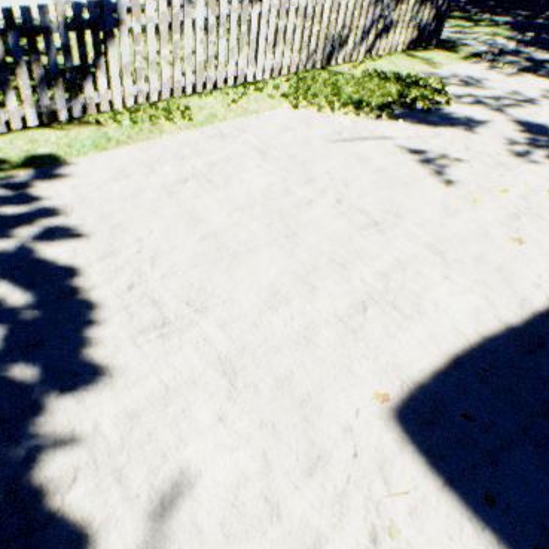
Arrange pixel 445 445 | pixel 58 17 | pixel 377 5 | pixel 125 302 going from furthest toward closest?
pixel 377 5
pixel 58 17
pixel 125 302
pixel 445 445

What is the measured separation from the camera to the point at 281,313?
3744 mm

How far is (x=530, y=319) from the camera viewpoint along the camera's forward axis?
4057mm

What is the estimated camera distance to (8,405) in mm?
2748

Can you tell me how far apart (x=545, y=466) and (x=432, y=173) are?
3900mm

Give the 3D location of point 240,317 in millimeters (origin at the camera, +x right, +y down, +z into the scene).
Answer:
(-276, 346, 3644)

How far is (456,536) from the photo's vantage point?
250cm

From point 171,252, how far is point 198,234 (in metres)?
0.38

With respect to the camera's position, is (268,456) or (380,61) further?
(380,61)

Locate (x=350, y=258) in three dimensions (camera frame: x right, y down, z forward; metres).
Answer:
(0.67, -0.12, 4.45)

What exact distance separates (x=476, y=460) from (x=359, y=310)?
1399mm

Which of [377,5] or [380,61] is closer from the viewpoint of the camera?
[377,5]

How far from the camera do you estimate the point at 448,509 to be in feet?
8.60

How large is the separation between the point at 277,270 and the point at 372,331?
99 centimetres

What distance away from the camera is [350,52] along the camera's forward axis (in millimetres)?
9188

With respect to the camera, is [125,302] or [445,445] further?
[125,302]

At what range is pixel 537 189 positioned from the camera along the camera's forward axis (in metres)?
5.99

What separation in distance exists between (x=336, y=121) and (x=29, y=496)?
20.3 feet

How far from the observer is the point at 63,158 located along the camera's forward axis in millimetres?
5378

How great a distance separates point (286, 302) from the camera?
12.6 feet

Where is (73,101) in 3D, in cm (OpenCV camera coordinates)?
(-254, -214, 602)

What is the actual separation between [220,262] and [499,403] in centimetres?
238

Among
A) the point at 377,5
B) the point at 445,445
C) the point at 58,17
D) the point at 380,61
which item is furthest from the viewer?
the point at 380,61
